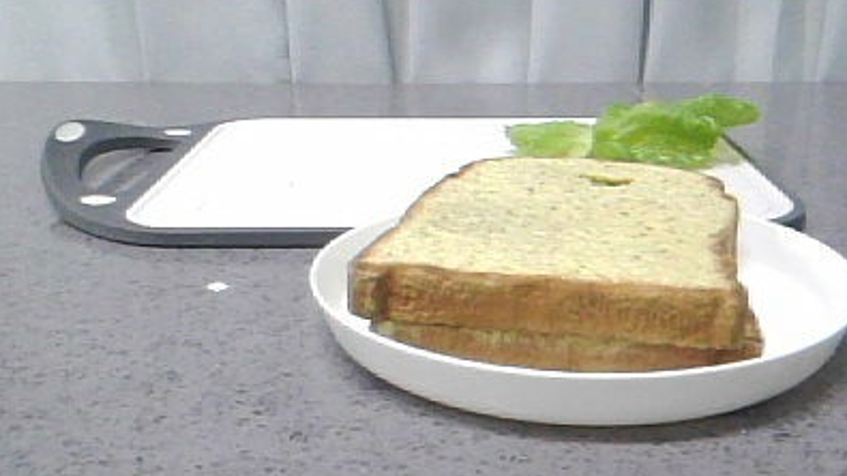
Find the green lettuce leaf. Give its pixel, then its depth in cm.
(678, 127), 54.2 cm
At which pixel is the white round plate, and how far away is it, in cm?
(796, 286), 38.3 cm
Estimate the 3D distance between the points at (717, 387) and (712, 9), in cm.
64.0
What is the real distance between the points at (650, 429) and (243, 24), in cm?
64.9
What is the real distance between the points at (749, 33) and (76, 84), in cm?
54.6
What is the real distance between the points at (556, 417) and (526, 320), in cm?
3.2
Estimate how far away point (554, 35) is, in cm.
83.1
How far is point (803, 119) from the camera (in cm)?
87.5
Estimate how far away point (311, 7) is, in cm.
81.3
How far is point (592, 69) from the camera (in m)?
0.843
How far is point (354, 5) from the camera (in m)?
0.815
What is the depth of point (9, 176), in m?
0.884
